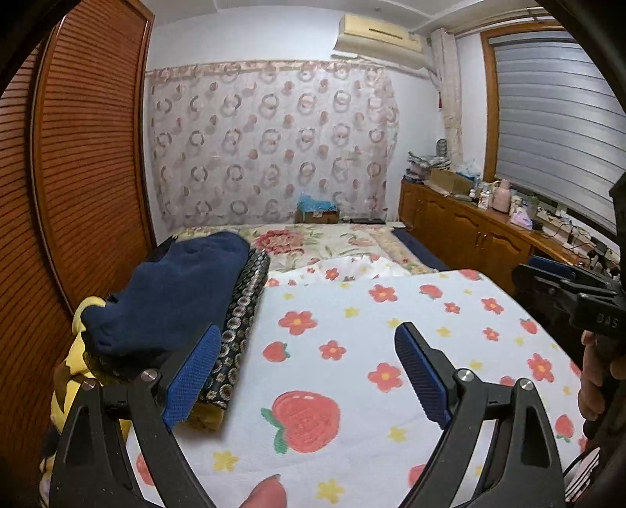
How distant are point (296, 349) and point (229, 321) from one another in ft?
0.329

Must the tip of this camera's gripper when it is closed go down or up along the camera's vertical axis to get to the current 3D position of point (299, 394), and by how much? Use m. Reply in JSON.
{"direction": "down", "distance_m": 0.110}

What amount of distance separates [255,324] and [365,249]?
3.085 feet

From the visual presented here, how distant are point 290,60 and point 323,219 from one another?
4.603 feet

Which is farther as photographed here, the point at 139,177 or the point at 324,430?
the point at 139,177

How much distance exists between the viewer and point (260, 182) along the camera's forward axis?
1.916 m

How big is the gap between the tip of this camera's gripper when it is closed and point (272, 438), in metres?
0.153

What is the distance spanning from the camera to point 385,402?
0.227 meters

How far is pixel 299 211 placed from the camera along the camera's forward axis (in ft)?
6.499

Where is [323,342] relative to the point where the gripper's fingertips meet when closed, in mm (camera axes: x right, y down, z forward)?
(23, 71, 181)

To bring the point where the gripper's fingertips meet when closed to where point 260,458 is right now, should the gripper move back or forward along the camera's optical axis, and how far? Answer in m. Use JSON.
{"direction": "forward", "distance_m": 0.039}

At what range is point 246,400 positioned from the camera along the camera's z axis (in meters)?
0.230

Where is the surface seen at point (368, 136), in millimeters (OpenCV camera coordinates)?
(540, -1098, 1845)

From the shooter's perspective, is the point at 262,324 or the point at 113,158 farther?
the point at 113,158

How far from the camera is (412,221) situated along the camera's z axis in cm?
197.8

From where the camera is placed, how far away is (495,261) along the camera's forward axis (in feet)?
3.639

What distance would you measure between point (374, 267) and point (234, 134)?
1578 mm

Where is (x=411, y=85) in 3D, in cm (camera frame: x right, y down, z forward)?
(96.5, -164.4, 163.0)

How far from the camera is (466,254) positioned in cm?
135.6

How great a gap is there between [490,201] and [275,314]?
1681 mm

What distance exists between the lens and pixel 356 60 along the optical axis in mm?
1499

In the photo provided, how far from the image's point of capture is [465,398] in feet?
0.185

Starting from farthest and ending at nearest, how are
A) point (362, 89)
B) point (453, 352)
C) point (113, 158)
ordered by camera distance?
1. point (362, 89)
2. point (113, 158)
3. point (453, 352)

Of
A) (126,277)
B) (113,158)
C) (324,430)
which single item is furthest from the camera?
(126,277)

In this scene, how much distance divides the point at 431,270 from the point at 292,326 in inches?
35.37

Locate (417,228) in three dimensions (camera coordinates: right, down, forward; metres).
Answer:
(0.952, -0.304, 1.908)

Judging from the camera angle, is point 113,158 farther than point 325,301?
Yes
